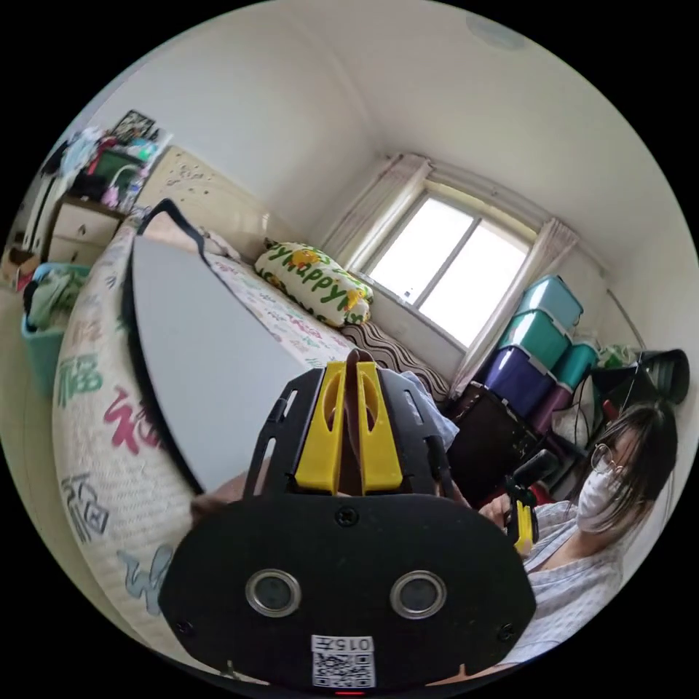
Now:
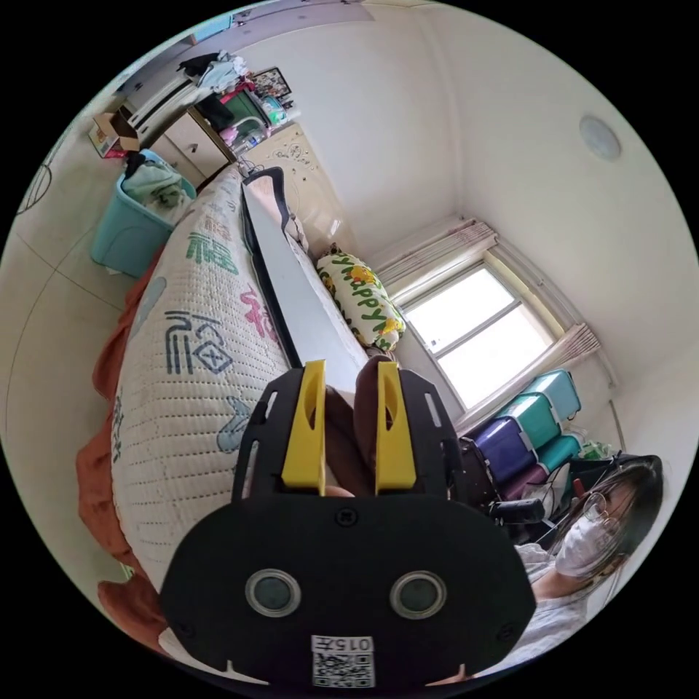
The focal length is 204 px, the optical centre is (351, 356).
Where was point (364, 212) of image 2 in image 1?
[284, 194]
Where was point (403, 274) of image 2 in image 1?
[349, 237]
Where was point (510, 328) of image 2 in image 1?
[479, 249]
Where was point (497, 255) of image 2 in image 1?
[439, 180]
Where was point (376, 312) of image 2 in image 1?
[333, 290]
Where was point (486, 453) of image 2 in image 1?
[501, 390]
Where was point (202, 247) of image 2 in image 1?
[67, 378]
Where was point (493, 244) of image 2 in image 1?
[429, 170]
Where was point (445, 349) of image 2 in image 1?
[422, 295]
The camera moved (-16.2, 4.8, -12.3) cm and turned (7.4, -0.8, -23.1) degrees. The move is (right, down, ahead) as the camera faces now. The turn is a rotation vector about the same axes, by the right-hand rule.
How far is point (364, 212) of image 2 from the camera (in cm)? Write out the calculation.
Match in image 1: (284, 194)
Lens distortion: too large to triangulate
Estimated depth ≈ 214.0 cm
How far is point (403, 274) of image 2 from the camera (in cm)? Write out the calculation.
Match in image 1: (349, 237)
Lens distortion: too large to triangulate
Estimated depth ≈ 239.3 cm
